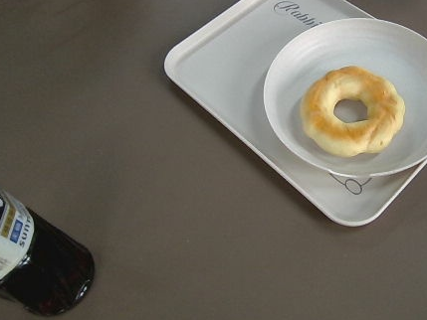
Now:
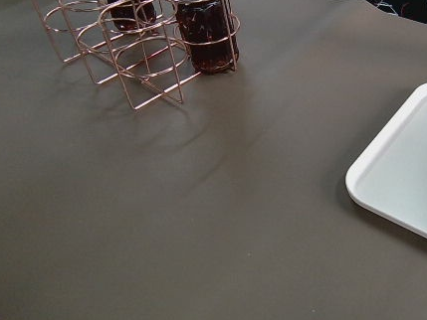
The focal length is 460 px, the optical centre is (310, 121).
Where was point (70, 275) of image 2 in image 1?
out of view
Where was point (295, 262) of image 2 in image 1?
[105, 117]
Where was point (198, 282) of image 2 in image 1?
[30, 122]
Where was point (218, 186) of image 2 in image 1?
[73, 50]
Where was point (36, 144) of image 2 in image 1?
out of view
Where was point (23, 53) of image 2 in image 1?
out of view
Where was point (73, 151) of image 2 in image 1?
out of view
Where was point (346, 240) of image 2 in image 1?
[151, 105]
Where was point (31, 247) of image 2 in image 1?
out of view
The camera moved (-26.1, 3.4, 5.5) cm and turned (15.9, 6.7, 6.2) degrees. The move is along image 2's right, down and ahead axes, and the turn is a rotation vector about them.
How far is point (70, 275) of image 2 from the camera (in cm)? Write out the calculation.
Same point in image 1: out of view, so can't triangulate
Estimated depth ≈ 39.8 cm
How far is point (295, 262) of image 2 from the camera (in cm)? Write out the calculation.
Same point in image 1: (105, 117)
Lens distortion: small
Without the rotation = (105, 117) rotated by (-15.9, -6.7, -6.2) degrees = (33, 280)
Disparity in x = 33 - 295 = -262 px
Pixels from centre = 33 - 310 = -277 px
Depth = (focal length · move right - pixels from centre · move ahead) / disparity = (460 · (-26.1) - (-277) · 5.5) / (-262) = (-12006 - (-1523.5)) / (-262) = -10482.5 / (-262) = 40.0 cm
